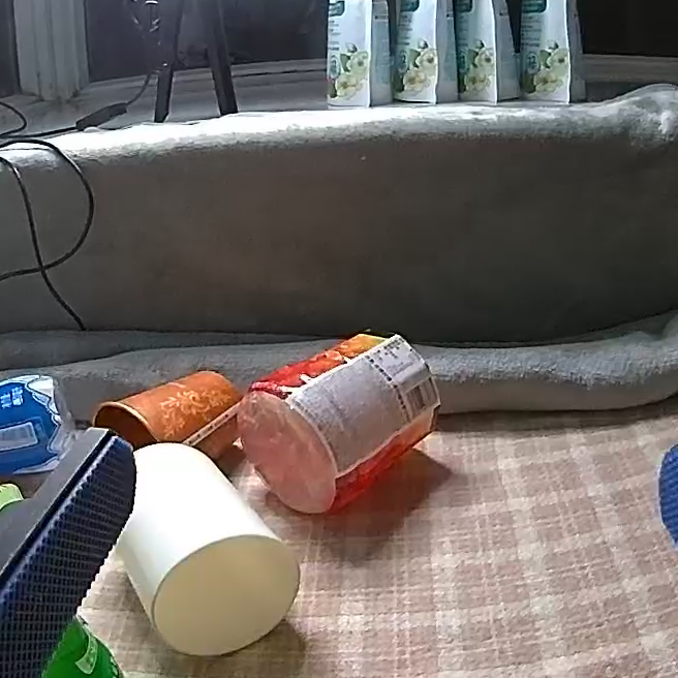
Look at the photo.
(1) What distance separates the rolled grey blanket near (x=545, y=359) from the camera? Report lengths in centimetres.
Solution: about 41.7 cm
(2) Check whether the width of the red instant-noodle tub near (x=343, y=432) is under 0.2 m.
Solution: yes
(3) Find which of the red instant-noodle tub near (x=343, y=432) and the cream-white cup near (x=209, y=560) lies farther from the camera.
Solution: the red instant-noodle tub
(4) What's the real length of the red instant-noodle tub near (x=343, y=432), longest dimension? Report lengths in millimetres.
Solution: about 120 mm
